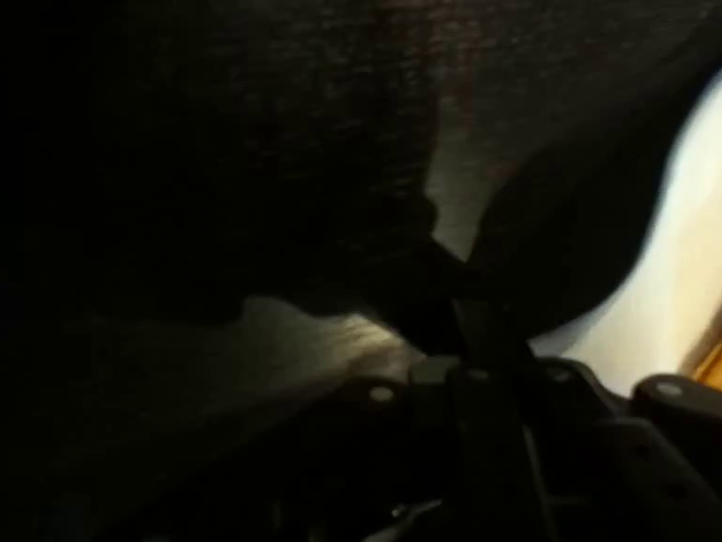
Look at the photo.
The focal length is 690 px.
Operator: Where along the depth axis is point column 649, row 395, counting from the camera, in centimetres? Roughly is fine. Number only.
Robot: 12
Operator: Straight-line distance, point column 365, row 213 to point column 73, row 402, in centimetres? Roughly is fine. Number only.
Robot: 7
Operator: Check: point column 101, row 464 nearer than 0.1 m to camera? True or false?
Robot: false
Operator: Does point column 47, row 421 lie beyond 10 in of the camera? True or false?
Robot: false
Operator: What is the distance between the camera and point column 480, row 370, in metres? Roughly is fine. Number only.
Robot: 0.13
